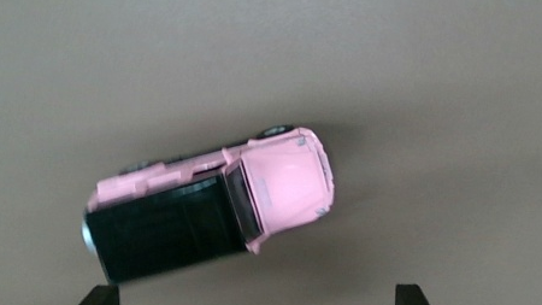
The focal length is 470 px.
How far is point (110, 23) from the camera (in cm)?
25.2
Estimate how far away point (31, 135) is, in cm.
26.0
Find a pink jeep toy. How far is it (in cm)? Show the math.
Location: (172, 213)
Edges: (84, 239), (331, 171)
Size in the image = √((331 - 84)² + (239 - 171)²) = 256 px
True size ≈ 12.8 cm
Distance from the camera = focal length · true size / size in the image = 470 · 12.8 / 256 = 23.5 cm
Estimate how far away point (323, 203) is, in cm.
24.5
